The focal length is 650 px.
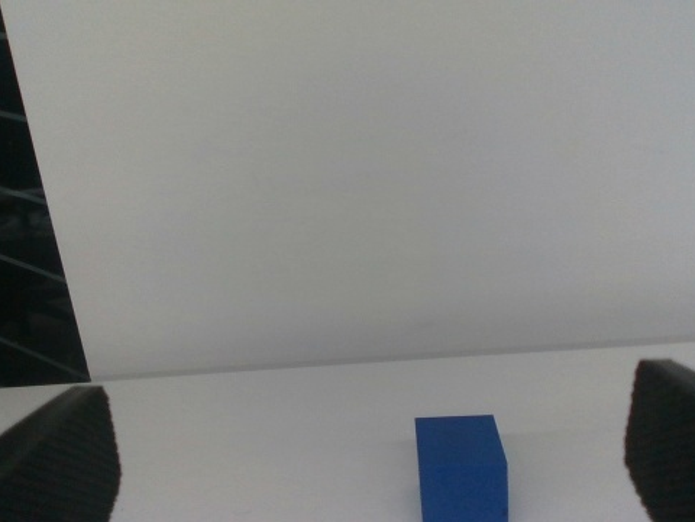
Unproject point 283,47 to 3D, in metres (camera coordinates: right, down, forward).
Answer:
(-0.053, -0.176, 0.541)

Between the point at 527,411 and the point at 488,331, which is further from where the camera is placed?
the point at 488,331

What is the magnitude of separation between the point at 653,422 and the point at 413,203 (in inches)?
19.00

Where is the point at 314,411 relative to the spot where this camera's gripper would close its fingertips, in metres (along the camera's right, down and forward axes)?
(-0.029, 0.088, 0.400)

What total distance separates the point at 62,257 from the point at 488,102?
405 mm

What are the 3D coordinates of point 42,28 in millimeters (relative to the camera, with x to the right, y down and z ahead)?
(-248, -189, 536)

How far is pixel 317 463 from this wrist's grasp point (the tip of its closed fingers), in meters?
0.354

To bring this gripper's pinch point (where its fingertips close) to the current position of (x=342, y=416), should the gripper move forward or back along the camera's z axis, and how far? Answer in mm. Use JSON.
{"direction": "forward", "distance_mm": 388}

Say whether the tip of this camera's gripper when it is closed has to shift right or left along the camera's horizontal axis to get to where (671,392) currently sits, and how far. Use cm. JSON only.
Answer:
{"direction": "right", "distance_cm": 4.8}

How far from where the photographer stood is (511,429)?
47.5 centimetres

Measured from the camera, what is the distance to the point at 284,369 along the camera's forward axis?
1.929ft

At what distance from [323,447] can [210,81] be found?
31.0cm

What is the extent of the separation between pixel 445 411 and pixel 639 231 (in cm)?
25.2

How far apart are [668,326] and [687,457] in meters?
0.582

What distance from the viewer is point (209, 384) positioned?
572 millimetres

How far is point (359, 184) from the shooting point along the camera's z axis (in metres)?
0.580

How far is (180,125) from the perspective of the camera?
56.2 centimetres

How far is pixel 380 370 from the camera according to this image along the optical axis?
0.570 metres

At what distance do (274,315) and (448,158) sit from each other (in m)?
0.217

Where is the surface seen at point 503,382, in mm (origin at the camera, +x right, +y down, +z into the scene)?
(127, 99, 538)

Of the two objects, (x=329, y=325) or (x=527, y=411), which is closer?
(x=527, y=411)

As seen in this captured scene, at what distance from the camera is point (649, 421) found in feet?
0.366

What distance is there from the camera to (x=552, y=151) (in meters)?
0.570

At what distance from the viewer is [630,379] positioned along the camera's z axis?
526 millimetres
